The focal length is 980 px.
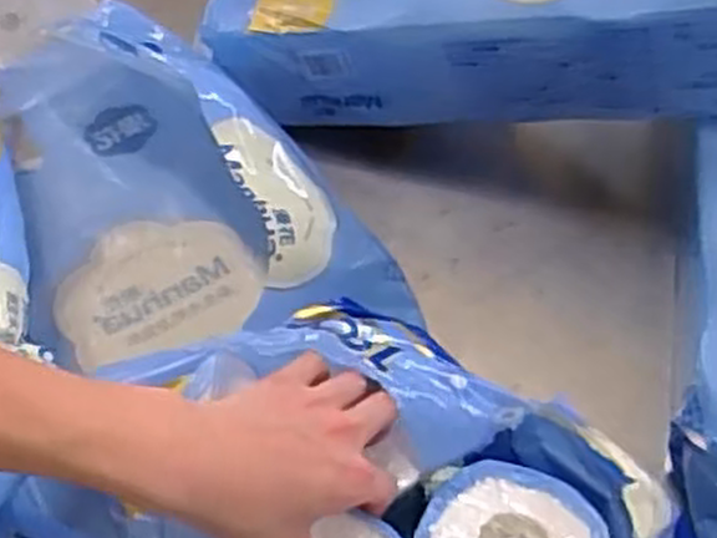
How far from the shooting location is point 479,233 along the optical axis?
0.782 m

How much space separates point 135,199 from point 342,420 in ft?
1.349

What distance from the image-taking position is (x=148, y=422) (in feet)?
1.430

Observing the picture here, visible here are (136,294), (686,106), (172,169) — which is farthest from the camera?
(172,169)

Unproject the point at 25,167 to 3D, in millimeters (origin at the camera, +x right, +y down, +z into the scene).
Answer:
(-289, -88, 853)

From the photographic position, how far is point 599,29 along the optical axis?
664 millimetres

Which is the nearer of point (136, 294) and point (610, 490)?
point (610, 490)

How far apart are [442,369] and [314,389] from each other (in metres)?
0.093

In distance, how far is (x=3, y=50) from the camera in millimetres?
866

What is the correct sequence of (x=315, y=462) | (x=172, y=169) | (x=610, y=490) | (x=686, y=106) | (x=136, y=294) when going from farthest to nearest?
(x=172, y=169), (x=136, y=294), (x=686, y=106), (x=610, y=490), (x=315, y=462)

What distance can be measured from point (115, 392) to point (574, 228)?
0.455m

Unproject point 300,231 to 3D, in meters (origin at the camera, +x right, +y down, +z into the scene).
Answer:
(-0.041, -0.027, 0.692)

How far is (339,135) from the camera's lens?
87.2 centimetres

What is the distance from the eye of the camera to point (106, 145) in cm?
87.5

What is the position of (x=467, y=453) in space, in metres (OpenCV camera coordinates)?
(0.062, 0.105, 0.563)

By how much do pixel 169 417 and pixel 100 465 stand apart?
0.123ft

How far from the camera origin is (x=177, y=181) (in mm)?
851

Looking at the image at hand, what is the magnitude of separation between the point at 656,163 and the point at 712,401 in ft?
0.967

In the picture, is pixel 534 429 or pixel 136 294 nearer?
pixel 534 429

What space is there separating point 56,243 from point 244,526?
17.13 inches

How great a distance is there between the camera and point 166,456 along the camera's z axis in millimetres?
435

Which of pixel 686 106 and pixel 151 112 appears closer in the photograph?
pixel 686 106

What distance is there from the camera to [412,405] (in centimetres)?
54.2
